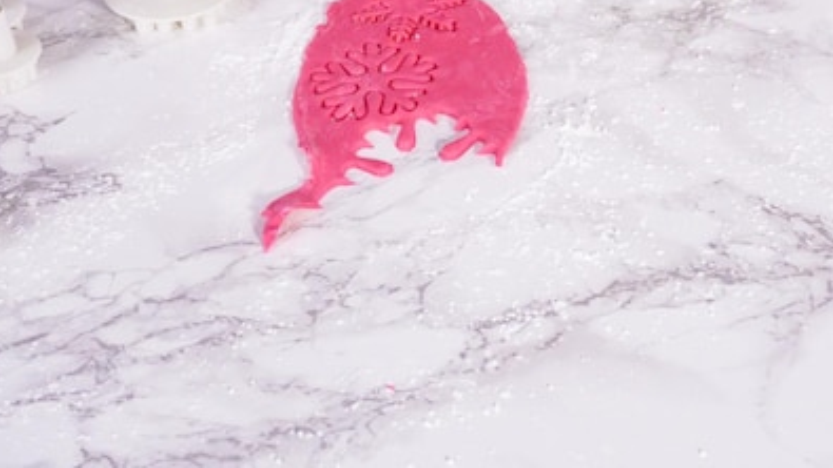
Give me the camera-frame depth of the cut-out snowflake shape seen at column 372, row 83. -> about 0.956 m
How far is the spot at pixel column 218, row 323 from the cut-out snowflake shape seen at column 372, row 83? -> about 0.144 m
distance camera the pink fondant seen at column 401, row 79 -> about 0.958 m
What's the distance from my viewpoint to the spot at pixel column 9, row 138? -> about 0.942 m
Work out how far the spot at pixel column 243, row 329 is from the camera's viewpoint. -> about 0.855 m
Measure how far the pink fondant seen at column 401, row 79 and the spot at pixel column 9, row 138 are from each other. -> about 0.166 m
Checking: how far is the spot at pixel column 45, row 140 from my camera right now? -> about 0.939 m
